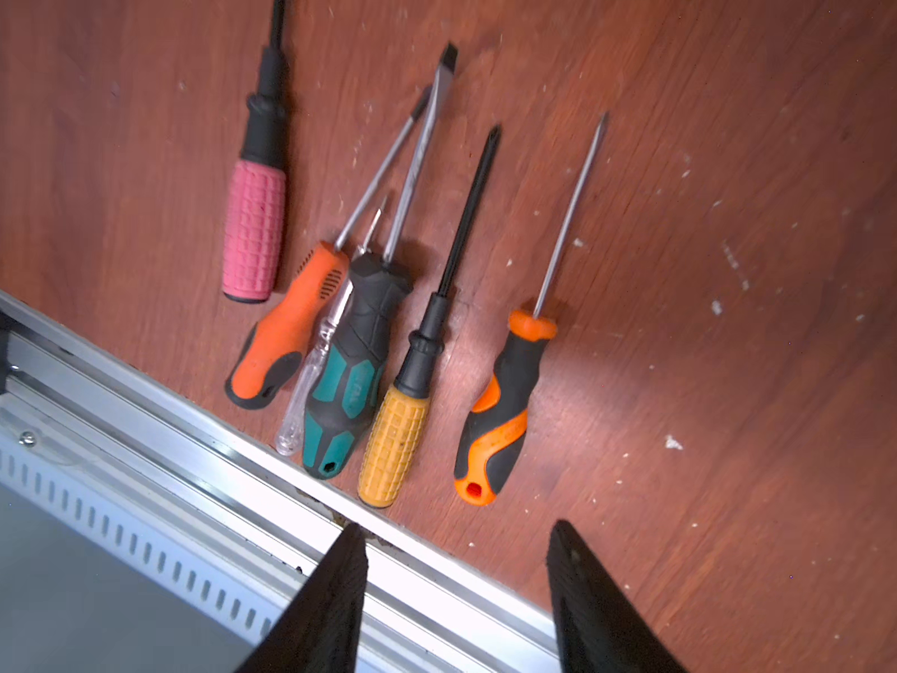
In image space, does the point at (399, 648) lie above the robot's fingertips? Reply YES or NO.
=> NO
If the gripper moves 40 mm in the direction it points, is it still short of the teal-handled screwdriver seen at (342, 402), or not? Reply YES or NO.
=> YES
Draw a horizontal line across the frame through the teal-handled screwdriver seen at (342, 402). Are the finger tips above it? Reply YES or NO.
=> NO
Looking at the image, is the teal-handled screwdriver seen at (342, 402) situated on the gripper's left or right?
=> left
